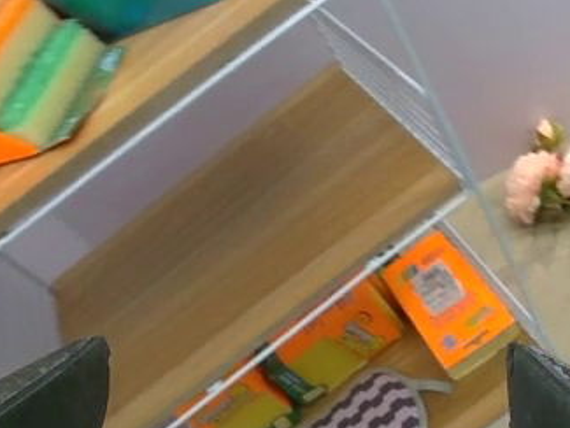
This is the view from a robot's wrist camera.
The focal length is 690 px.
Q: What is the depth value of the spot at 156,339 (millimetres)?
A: 456 mm, roughly.
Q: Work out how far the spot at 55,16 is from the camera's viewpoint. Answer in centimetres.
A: The spot at 55,16 sits about 34.4 cm away.
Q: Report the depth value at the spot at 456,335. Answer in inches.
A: 21.9 in or so.
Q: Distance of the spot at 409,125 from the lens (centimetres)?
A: It's about 44.3 cm away.
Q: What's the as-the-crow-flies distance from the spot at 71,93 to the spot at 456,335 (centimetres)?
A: Estimated: 36.8 cm.
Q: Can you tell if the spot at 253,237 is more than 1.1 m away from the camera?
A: no
